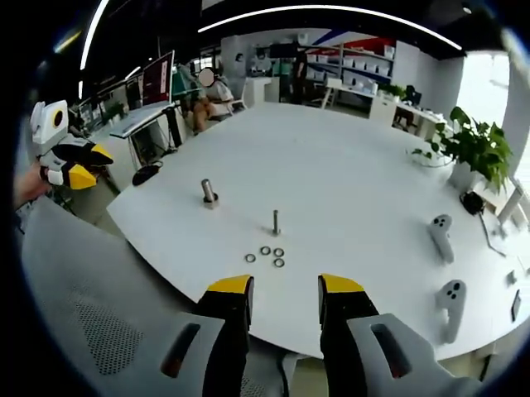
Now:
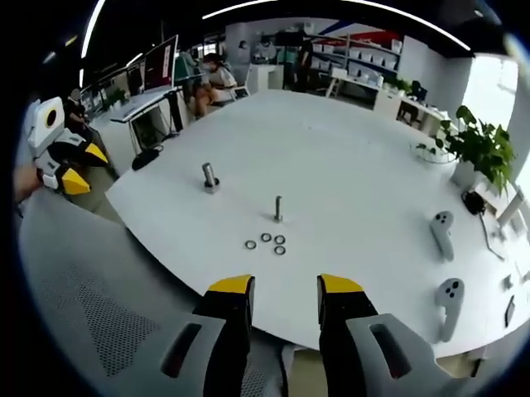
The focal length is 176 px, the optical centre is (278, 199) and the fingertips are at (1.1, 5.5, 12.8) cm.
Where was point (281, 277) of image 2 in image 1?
[280, 288]
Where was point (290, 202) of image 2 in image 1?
[287, 215]
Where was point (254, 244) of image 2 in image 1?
[254, 257]
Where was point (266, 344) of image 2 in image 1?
[266, 354]
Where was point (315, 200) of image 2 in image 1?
[313, 212]
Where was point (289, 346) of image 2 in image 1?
[290, 355]
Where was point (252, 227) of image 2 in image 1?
[251, 241]
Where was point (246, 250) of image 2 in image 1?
[246, 263]
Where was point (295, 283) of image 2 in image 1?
[294, 293]
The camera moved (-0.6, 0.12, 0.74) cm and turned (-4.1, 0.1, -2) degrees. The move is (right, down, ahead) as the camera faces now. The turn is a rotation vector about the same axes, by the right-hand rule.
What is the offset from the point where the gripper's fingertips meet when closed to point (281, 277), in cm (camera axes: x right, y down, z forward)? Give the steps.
In image 1: (280, 288)
Lens distortion: small
Without the rotation = (280, 288) rotated by (4.1, -0.1, 2) degrees = (277, 273)
Disparity in x = 277 - 281 = -4 px, too small to triangulate
Depth ≈ 24.5 cm
Right of the camera ≈ 0.4 cm
Down from the camera ≈ 11.7 cm
From the fingertips = (right, down, depth) - fingertips = (0.4, 11.7, 24.5) - (1.1, 5.5, 12.8) = (-0.7, 6.2, 11.7) cm
Is that point where the fingertips would close? no
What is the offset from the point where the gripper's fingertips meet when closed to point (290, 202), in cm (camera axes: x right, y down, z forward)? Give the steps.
In image 1: (287, 215)
Lens distortion: small
Without the rotation = (287, 215) rotated by (4.1, -0.1, 2) degrees = (286, 203)
Disparity in x = 286 - 290 = -4 px, too small to triangulate
Depth ≈ 34.7 cm
Right of the camera = (x - centre x) * depth / focal length = (290 - 278) * 34.7 / 176 = 2.4 cm
Down from the camera = (y - centre y) * depth / focal length = (202 - 199) * 34.7 / 176 = 0.6 cm
From the fingertips = (right, down, depth) - fingertips = (2.4, 0.6, 34.7) - (1.1, 5.5, 12.8) = (1.3, -4.9, 21.9) cm
Is that point where the fingertips would close? no
